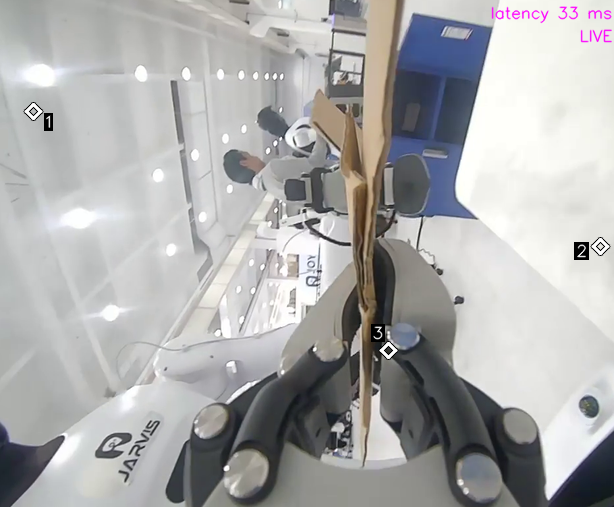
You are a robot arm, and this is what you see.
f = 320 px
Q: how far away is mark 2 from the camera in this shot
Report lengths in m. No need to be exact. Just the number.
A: 0.3
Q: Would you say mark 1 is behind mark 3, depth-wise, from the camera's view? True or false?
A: True.
